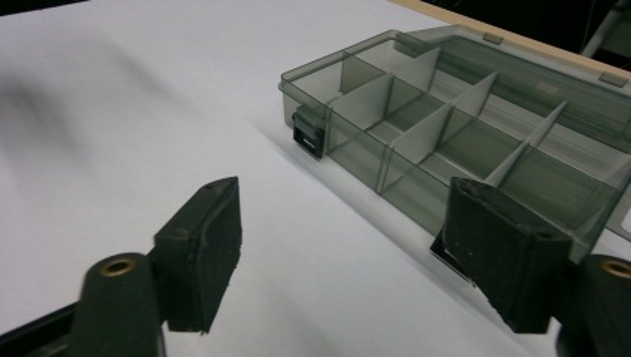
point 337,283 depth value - 16.7 centimetres
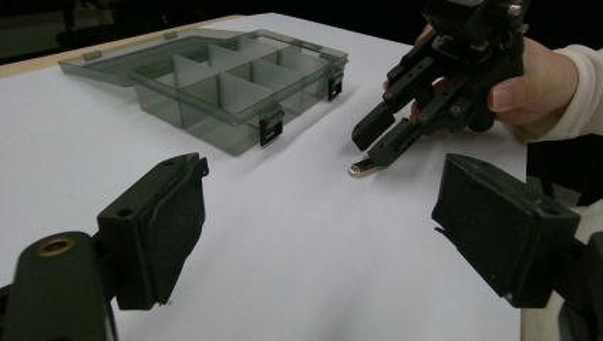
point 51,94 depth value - 31.1 centimetres
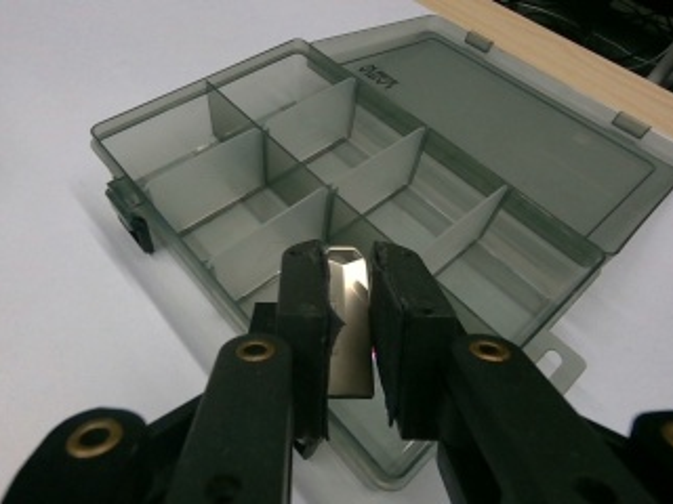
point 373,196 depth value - 23.5 centimetres
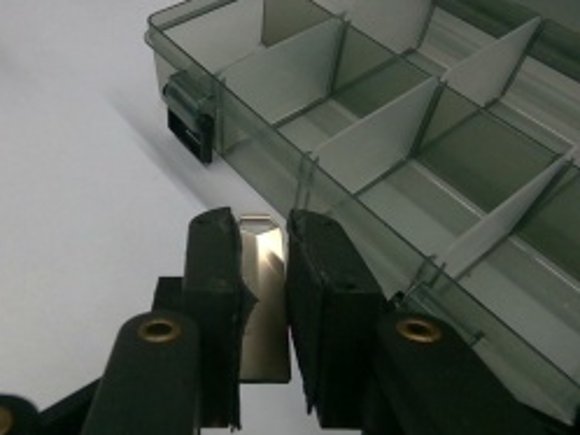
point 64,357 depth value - 15.5 centimetres
